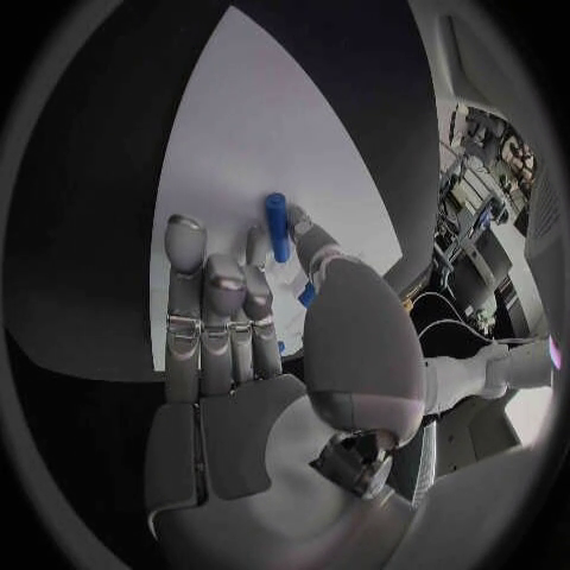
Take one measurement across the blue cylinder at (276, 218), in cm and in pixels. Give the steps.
Actual size ~ 4.9 cm
Edge pixels: (274, 194), (282, 261)
Size in the image = sqrt((282 - 274)**2 + (261 - 194)**2) = 67 px
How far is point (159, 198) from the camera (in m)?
0.08
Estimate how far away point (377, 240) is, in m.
0.20
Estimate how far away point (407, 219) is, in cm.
20.0
